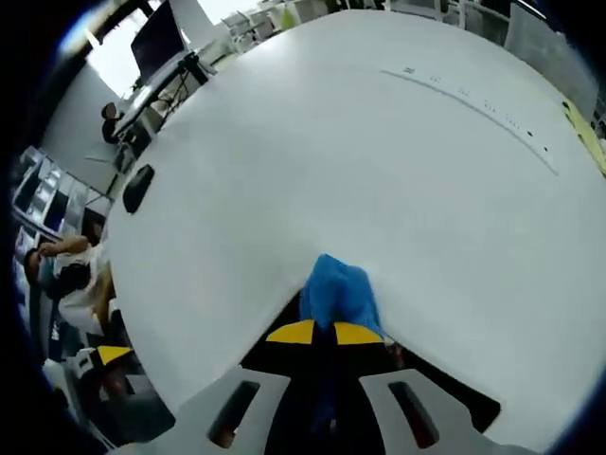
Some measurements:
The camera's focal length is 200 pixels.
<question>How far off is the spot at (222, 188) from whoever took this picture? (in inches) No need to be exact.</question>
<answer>8 inches</answer>
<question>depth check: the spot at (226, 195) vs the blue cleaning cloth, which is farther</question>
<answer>the spot at (226, 195)</answer>
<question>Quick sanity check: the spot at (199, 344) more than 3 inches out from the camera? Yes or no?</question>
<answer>yes</answer>
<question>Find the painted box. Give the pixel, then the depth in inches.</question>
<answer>no painted box in this image</answer>
